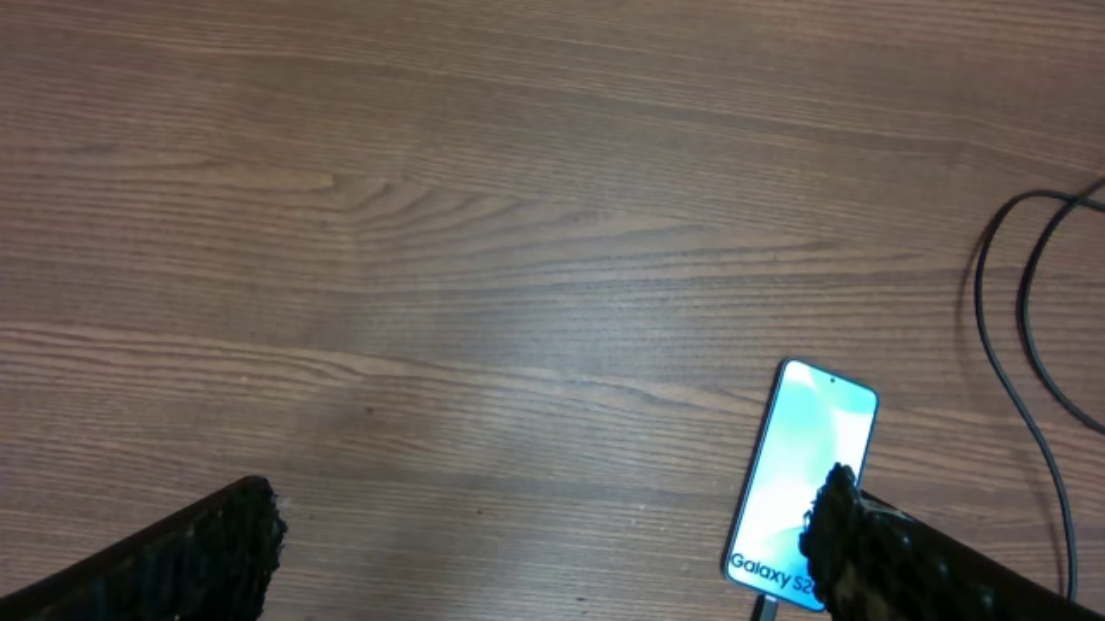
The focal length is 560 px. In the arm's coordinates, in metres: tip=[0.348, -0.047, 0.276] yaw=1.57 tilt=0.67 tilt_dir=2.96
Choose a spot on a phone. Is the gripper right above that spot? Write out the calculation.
Phone: pixel (819, 423)
Where the gripper would land: (492, 447)
Error right in the picture ~ 0.229 m
Error up in the picture ~ 0.016 m
Picture right, in the arm's axes = (cos(yaw), sin(yaw)) = (cos(1.57), sin(1.57)) = (0.001, 1.000)
Picture up, in the arm's axes = (-sin(yaw), cos(yaw)) = (-1.000, 0.001)
Move = error right * picture right + error up * picture up = 0.229 * (0.001, 1.000) + 0.016 * (-1.000, 0.001) = (-0.016, 0.229) m
Goal = tip + move = (0.348, -0.047) + (-0.016, 0.229) = (0.332, 0.182) m
Distance to move = sqrt((-0.016)**2 + 0.229**2) = 0.230 m
Lined up (within 0.02 m)? 0.230 >= 0.02, so no
